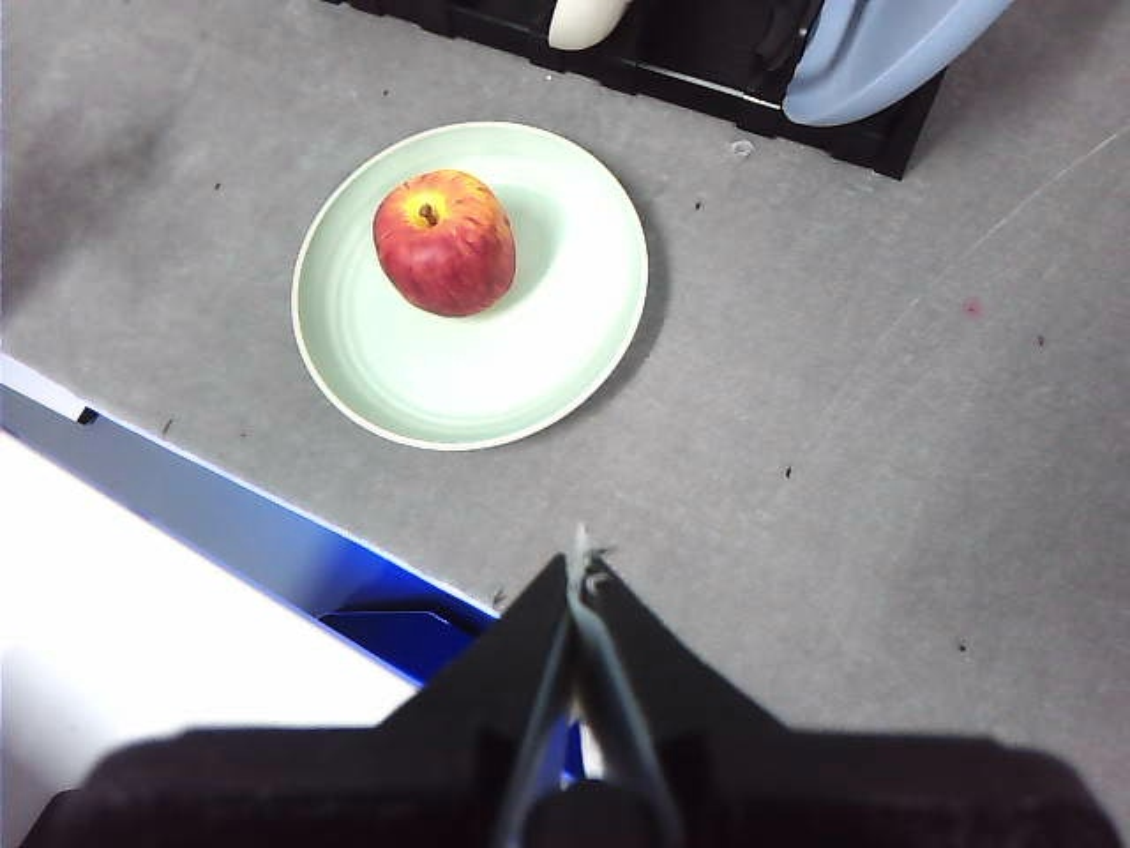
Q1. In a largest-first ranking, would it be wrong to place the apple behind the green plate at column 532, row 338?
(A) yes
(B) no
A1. B

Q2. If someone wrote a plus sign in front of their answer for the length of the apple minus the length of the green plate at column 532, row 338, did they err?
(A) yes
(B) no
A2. A

